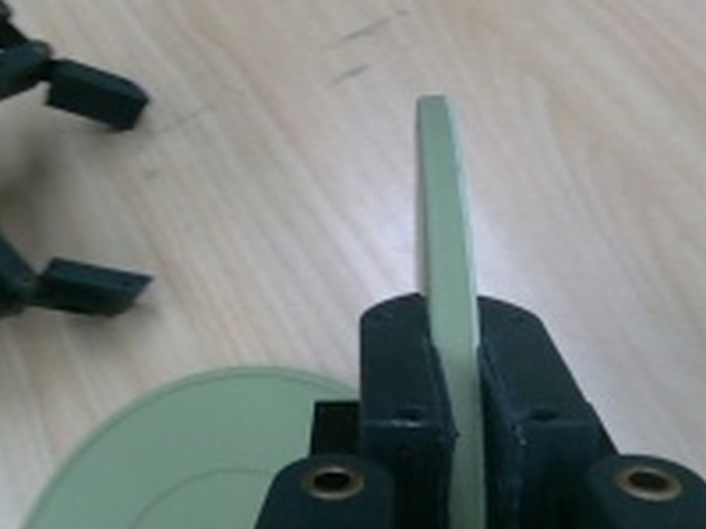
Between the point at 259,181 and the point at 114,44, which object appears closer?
the point at 259,181

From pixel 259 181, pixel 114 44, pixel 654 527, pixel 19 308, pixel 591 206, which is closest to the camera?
pixel 654 527

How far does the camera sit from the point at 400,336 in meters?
0.097

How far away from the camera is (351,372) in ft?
0.928

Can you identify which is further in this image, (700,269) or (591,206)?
(591,206)

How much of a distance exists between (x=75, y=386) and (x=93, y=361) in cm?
1.2

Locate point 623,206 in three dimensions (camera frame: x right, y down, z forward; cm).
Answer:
(10.5, -2.3, 29.8)

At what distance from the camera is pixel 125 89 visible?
1.126 feet

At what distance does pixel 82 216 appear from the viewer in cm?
34.2

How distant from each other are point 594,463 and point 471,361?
2.2 centimetres

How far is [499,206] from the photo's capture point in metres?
0.307

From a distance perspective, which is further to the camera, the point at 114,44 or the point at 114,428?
the point at 114,44

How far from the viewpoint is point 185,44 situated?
38.3 centimetres

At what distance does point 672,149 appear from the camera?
12.06 inches

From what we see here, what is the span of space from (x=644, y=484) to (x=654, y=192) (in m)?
0.249

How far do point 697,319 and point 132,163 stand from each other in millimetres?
246

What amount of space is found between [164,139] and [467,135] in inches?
5.40

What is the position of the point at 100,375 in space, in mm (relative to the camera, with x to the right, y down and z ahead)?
(-99, 44, 302)

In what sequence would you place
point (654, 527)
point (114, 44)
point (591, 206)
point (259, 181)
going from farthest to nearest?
point (114, 44) > point (259, 181) > point (591, 206) > point (654, 527)

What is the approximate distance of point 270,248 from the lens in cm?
31.6

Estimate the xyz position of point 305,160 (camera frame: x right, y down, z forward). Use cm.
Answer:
(-2.0, -4.4, 33.5)

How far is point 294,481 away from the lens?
0.072 m
